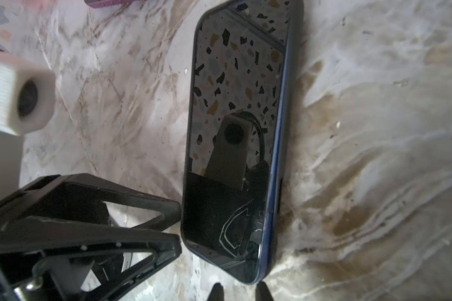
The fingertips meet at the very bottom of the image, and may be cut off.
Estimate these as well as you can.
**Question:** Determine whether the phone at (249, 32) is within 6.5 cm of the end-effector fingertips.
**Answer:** no

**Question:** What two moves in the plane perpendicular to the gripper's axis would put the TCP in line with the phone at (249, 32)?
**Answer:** right 0.7 cm, up 10.2 cm

